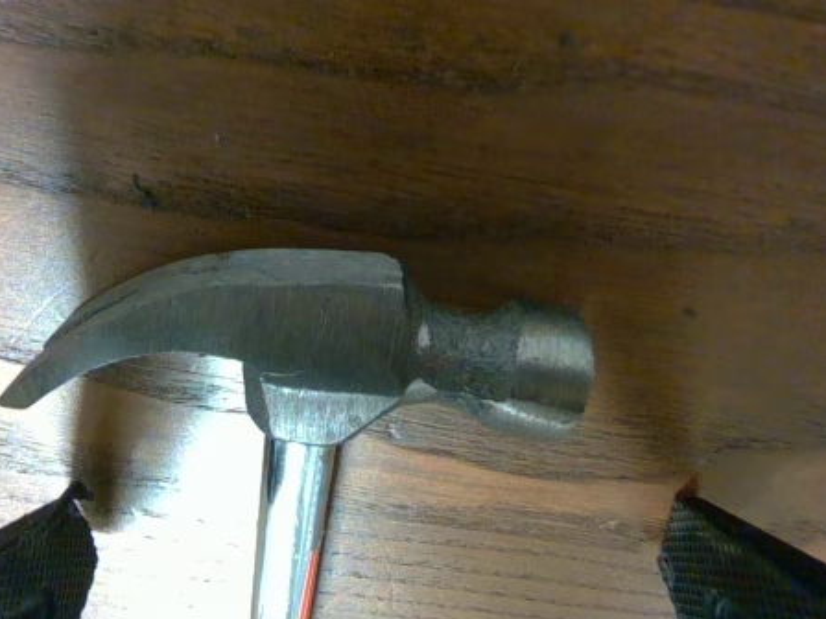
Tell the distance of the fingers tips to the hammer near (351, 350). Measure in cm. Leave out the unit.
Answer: 4.1
